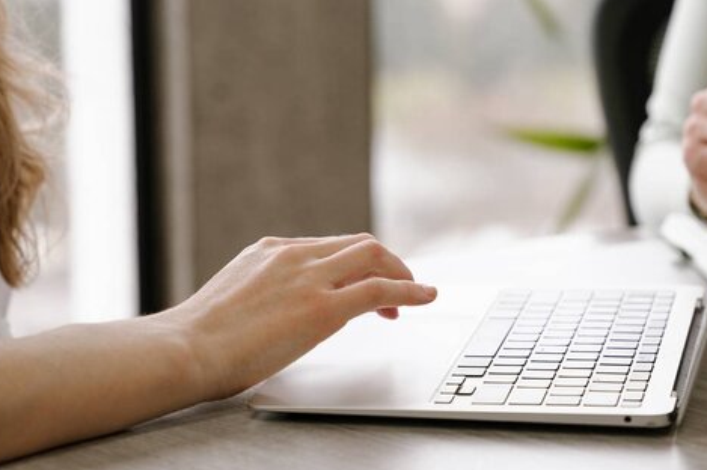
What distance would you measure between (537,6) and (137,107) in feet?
2.74

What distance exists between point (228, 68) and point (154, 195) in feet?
0.89

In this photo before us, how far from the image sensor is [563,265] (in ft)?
4.15

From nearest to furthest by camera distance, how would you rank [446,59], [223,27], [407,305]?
1. [407,305]
2. [223,27]
3. [446,59]

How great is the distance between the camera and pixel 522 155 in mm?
3204

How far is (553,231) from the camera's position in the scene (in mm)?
3056

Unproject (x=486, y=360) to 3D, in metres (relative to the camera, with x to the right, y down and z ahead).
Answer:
(0.09, 0.08, 0.86)

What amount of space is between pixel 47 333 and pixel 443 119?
7.87ft

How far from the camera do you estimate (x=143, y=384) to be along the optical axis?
759 millimetres

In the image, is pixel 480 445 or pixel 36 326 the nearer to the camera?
pixel 480 445

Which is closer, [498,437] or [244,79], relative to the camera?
[498,437]

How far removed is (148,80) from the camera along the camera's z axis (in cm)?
242

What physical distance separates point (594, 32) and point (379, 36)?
1.27m

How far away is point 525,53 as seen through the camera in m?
3.15

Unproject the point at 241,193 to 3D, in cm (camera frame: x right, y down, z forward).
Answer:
(-20, -8, 248)

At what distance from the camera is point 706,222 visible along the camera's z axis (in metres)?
1.36

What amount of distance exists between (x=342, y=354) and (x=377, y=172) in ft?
6.25

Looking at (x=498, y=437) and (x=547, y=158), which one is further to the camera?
(x=547, y=158)

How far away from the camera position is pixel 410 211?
311 centimetres

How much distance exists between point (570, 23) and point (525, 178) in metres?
0.39

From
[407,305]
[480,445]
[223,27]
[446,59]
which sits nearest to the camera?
[480,445]

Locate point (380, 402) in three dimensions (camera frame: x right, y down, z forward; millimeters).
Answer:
(16, 98, 786)

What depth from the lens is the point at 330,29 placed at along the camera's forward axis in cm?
256
